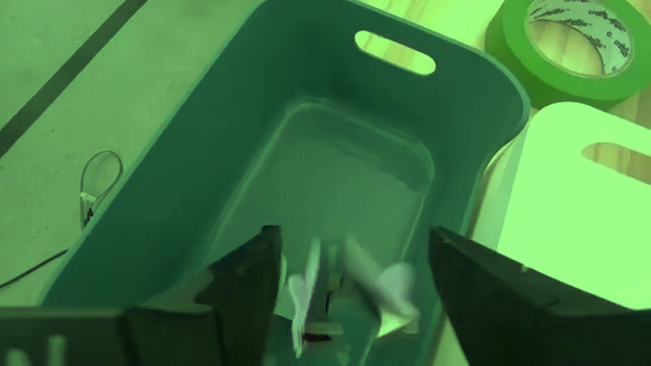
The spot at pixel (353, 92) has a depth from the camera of 9 inches.
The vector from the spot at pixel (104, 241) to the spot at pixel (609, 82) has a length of 13 inches.
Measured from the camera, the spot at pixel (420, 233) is 8 inches away.
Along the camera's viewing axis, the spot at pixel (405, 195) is 9 inches out.
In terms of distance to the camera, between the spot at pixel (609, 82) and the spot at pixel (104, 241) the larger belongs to the spot at pixel (609, 82).
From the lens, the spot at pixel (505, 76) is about 6 inches away.
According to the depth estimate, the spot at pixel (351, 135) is 9 inches from the camera.
